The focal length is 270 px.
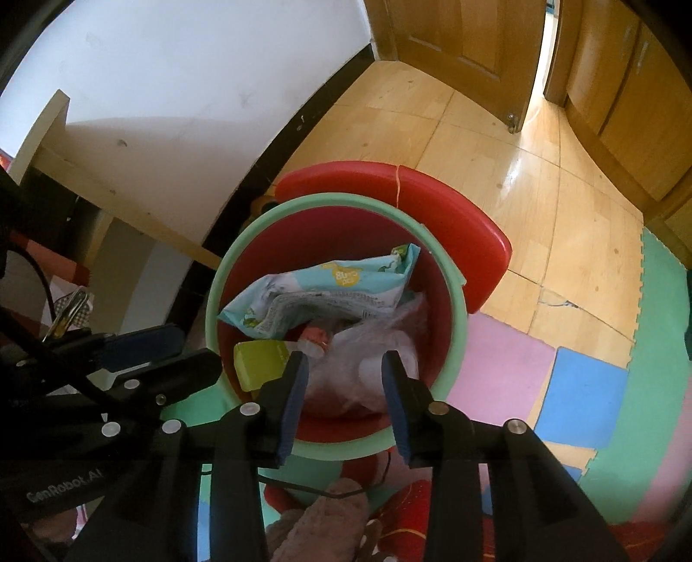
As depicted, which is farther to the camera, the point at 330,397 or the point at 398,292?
the point at 330,397

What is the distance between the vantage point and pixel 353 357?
0.936ft

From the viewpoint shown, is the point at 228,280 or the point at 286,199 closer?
the point at 228,280

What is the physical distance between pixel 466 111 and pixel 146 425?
1196mm

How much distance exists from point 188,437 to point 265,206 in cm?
84.4

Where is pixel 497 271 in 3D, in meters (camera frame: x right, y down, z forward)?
(0.146, -0.018, 0.230)

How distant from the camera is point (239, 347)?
0.806ft

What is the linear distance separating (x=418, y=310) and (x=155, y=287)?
0.777 metres

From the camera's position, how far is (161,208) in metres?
0.599

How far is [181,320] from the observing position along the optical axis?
806 millimetres

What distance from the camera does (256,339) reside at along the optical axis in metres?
0.264

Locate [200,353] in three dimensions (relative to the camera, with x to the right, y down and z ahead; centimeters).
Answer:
(-6.9, 3.0, 10.9)

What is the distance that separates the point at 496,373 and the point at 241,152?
39.73 inches

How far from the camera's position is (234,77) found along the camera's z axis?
0.569 meters

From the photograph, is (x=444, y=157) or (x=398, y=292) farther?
(x=444, y=157)

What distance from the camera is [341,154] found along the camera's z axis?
2.905 ft

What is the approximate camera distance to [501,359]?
0.578m

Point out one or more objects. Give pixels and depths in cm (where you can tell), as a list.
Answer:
- red cap [318,339]: 28.4 cm
- yellow-green wrapper [257,365]: 24.6 cm
- clear plastic bag [372,345]
- light blue wipes packet [328,289]: 22.6 cm
